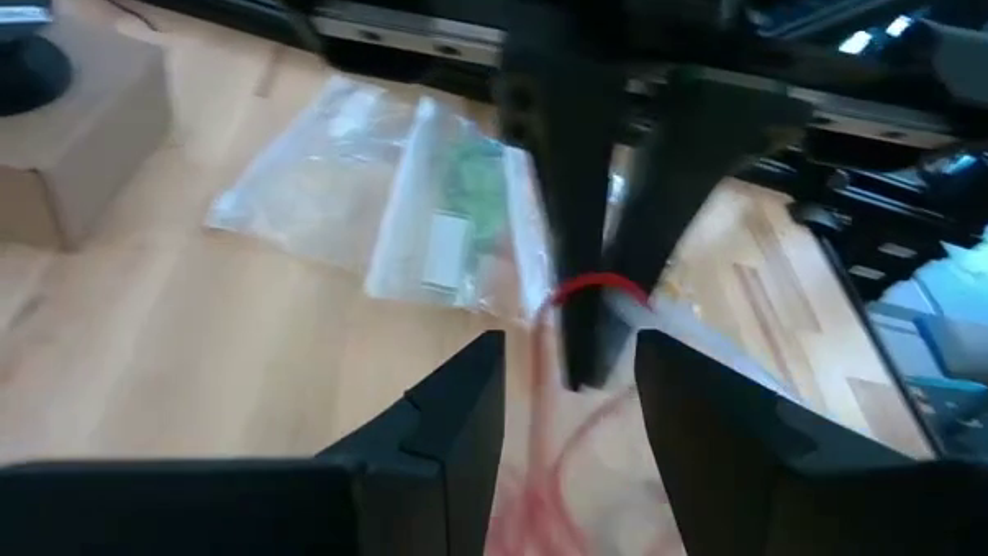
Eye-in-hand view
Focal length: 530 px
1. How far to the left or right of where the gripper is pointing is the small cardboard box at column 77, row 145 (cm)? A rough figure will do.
20 centimetres to the left.
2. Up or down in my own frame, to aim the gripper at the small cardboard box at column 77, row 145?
Up.
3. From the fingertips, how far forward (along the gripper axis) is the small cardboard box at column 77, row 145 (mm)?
133 millimetres.
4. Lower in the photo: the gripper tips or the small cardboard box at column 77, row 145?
The gripper tips.
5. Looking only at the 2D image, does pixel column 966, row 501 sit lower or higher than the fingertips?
Lower.
